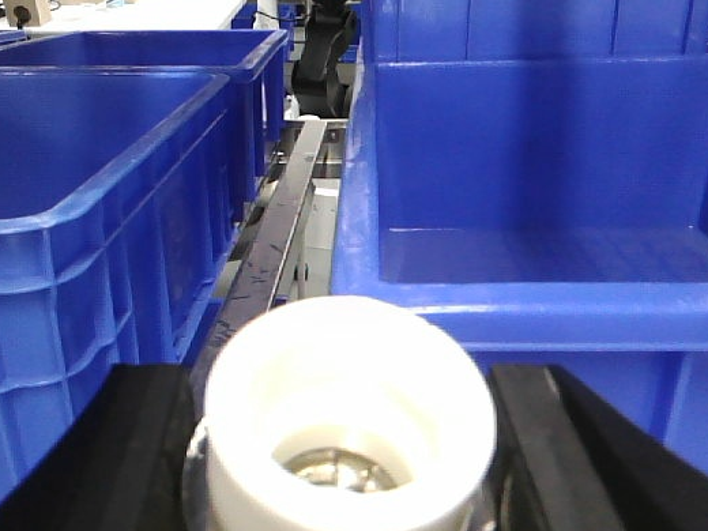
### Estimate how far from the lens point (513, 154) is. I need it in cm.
62.3 cm.

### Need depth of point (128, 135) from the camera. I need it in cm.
64.4 cm.

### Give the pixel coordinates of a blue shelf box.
(552, 251)

